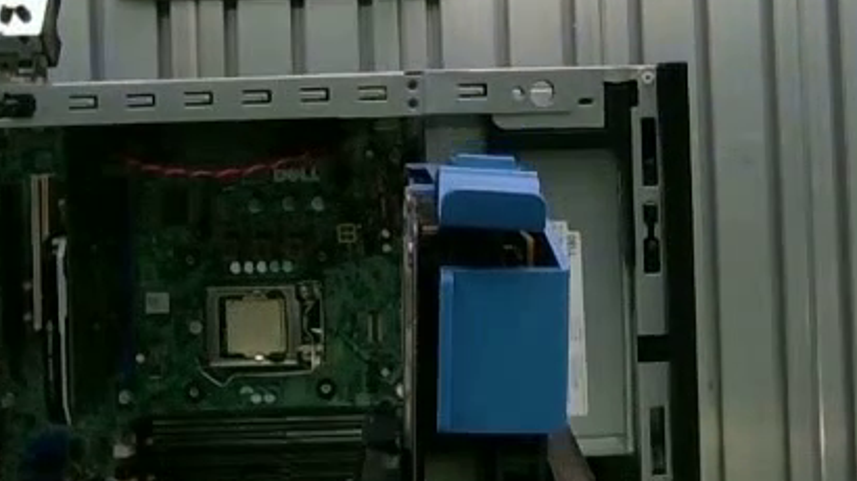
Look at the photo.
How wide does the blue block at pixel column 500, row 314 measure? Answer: 0.8 in
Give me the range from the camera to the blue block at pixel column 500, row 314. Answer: 4.9 in
